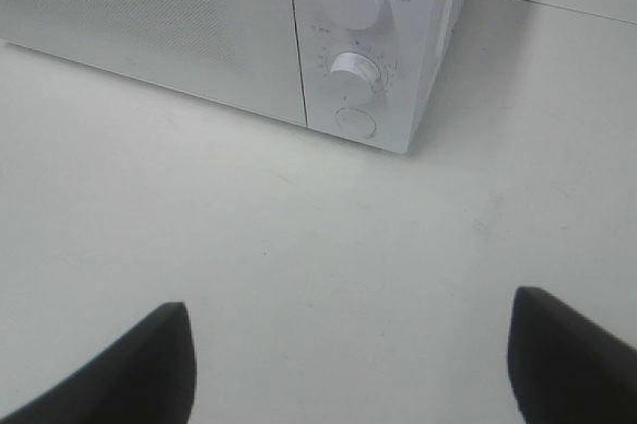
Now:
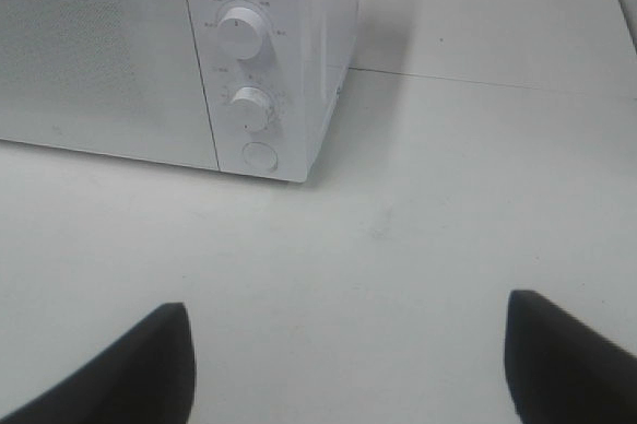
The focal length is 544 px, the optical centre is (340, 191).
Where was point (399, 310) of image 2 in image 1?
[497, 330]
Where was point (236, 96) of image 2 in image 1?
[337, 64]
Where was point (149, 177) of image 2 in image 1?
[229, 125]
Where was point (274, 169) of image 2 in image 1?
[371, 137]
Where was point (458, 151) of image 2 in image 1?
[591, 121]
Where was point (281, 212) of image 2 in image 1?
[372, 186]
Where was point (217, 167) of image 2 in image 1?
[305, 124]
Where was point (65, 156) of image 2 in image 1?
[140, 89]
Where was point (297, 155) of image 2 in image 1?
[400, 128]
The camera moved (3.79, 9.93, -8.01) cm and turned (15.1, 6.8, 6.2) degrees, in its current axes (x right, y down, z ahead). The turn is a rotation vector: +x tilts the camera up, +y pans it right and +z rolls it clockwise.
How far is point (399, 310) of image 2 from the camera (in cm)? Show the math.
Match in image 1: (497, 330)
Lens distortion: small
With the camera's turn undone = (497, 330) rotated by (-15.1, -6.8, -6.2) degrees = (465, 474)
Shift in y = 474 - 310 = 164 px
Pixels from centre = 474 - 191 = 283 px
Depth = (focal length * move down - pixels from centre * move ahead) / shift = (544 * 9.93 - 283 * (-8.01)) / 164 = (5401.92 - (-2266.83)) / 164 = 7668.75 / 164 = 46.8 cm
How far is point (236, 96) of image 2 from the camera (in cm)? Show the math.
Match in image 1: (337, 64)
Lens distortion: small
With the camera's turn undone = (337, 64) rotated by (-15.1, -6.8, -6.2) degrees = (267, 214)
Shift in y = 214 - 96 = 118 px
Pixels from centre = 214 - 191 = 23 px
Depth = (focal length * move down - pixels from centre * move ahead) / shift = (544 * 9.93 - 23 * (-8.01)) / 118 = (5401.92 - (-184.23)) / 118 = 5586.15 / 118 = 47.3 cm
